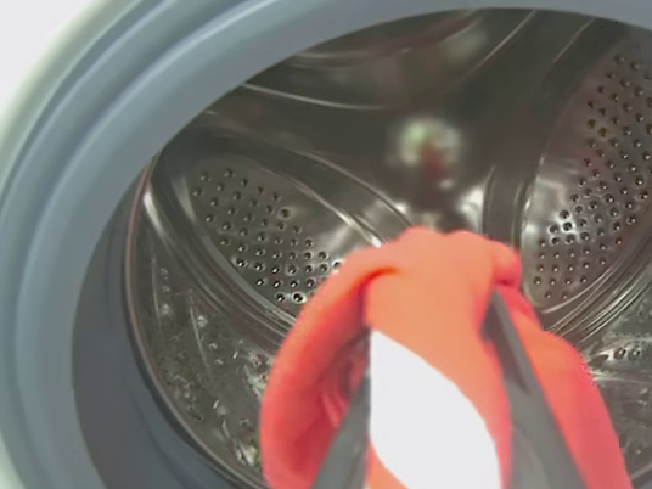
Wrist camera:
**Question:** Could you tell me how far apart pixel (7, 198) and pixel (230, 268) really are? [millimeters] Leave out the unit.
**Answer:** 460

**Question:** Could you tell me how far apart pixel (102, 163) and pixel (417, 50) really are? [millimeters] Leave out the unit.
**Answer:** 405

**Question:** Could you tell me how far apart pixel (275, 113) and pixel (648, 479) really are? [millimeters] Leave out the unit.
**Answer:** 436

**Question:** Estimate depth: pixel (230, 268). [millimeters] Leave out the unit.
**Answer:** 651

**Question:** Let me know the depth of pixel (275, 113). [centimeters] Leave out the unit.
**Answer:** 57.7

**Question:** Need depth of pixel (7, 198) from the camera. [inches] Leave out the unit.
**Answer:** 7.6

